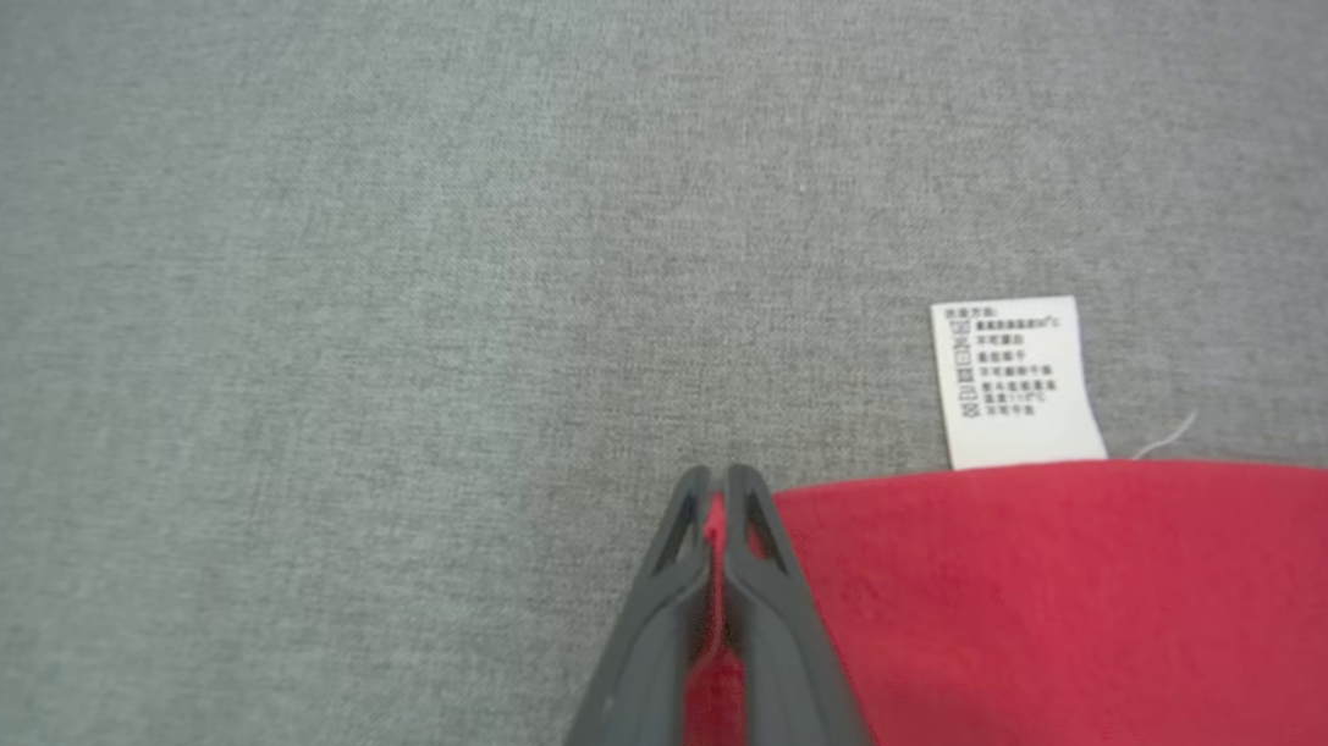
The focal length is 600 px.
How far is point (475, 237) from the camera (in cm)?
11.5
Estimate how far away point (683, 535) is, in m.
0.09
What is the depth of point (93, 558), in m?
0.11
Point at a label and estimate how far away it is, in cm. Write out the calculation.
Pixel: (1015, 381)
Endpoints: (938, 387), (1083, 375)
Apparent size = √((1083 − 938)² + (387 − 375)²) = 145 px
Real size ≈ 2.5 cm
Distance = focal length × real size ÷ apparent size = 600 × 2.5 ÷ 145 = 10.3 cm
